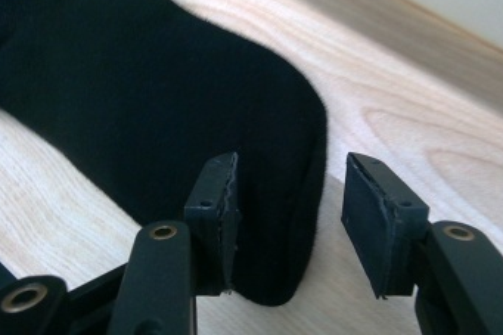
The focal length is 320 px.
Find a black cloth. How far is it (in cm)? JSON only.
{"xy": [145, 89], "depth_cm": 14.1}
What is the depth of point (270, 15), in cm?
14.4
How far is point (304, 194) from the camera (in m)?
0.123
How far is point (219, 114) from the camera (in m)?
0.135
